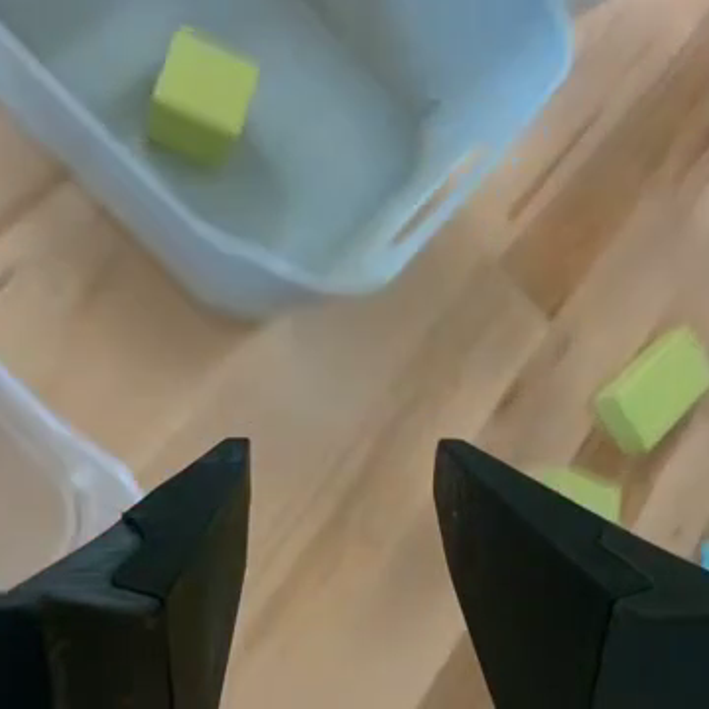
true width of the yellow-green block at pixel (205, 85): 1.2 inches
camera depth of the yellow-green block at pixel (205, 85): 8.5 inches
